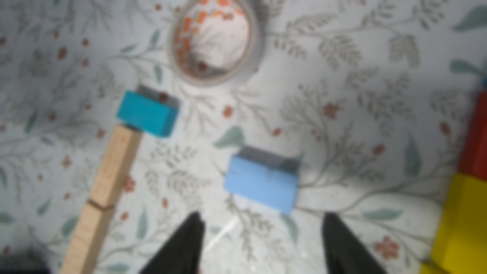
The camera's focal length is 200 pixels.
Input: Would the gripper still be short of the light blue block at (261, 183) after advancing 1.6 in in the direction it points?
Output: Yes
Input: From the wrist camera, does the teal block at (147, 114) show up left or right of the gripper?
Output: Left
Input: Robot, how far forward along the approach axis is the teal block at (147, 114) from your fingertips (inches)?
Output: 4.5 in
